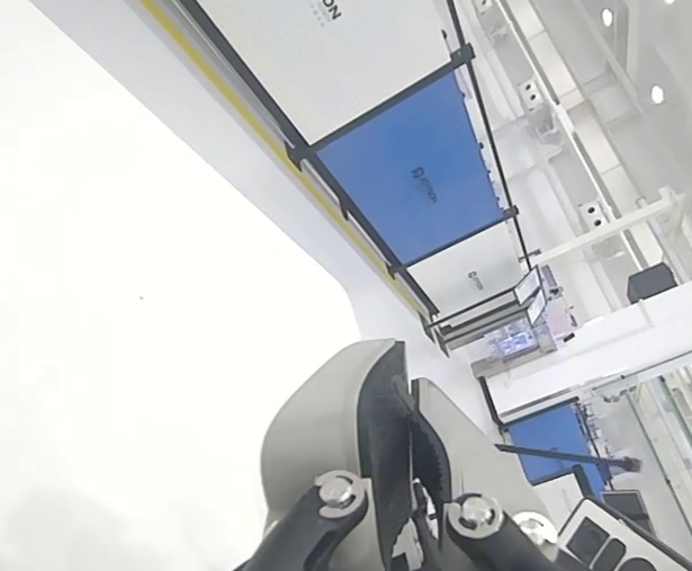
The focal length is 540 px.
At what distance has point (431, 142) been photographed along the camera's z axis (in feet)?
9.52

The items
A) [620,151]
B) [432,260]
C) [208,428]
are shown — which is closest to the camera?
[208,428]

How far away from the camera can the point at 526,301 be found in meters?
3.75

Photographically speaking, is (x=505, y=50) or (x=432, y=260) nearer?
(x=432, y=260)

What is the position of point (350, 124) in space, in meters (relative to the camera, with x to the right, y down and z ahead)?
(0.042, -0.801, 2.798)

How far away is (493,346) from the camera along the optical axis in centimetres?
429.8

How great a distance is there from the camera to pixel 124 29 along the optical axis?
6.543ft

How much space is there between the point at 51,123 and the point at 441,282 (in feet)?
11.54

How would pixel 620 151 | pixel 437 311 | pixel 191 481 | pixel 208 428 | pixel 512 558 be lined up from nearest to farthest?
pixel 512 558 → pixel 191 481 → pixel 208 428 → pixel 437 311 → pixel 620 151

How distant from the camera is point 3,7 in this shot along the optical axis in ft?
1.36

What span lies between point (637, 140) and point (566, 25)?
4.756ft

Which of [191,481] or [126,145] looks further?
[126,145]

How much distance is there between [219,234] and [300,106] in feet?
7.62

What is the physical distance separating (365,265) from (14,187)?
2947mm

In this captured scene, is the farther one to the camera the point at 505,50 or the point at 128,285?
the point at 505,50

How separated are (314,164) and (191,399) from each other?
8.788 feet

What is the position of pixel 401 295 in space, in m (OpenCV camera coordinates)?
(0.419, 0.086, 3.759)

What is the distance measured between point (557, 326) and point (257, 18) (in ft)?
9.80

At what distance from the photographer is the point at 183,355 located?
1.290 feet

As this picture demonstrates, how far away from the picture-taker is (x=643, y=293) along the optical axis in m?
3.73

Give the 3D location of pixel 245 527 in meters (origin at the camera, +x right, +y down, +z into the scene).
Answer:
(-0.074, 0.176, 0.353)

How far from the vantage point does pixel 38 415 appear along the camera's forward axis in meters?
0.27

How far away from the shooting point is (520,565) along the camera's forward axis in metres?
0.07
